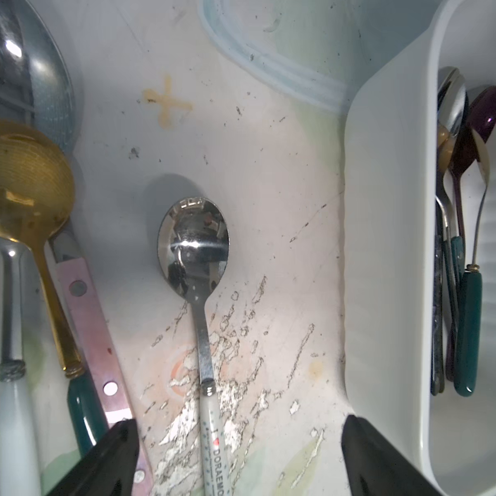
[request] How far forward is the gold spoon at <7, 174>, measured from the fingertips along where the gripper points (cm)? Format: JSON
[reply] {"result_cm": 4.3}
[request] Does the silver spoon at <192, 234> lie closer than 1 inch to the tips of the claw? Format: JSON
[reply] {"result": false}
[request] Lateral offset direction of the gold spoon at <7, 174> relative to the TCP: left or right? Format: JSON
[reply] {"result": "left"}
